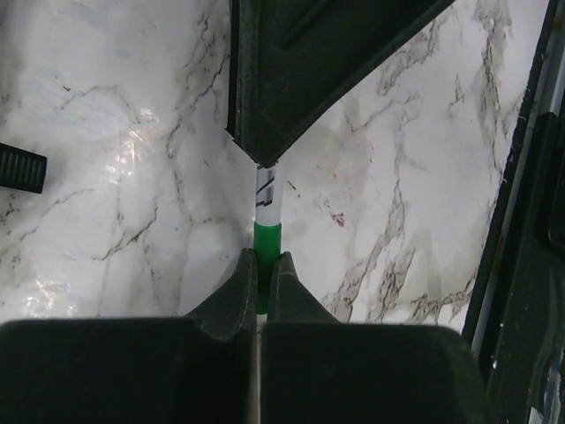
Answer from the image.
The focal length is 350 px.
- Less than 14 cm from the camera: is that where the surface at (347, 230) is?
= No
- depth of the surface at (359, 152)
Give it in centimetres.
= 19.0
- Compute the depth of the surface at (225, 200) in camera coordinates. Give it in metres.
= 0.155
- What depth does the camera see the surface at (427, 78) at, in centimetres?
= 22.0
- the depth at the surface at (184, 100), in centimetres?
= 15.2
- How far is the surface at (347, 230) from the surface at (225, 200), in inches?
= 2.6
